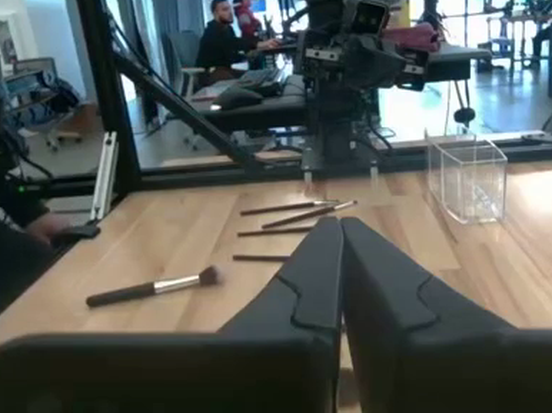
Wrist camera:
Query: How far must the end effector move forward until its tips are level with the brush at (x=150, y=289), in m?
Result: About 0.299 m along the axis.
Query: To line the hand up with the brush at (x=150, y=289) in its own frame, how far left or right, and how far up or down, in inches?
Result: It's 6.3 in to the left and 9.2 in down in the gripper's frame.
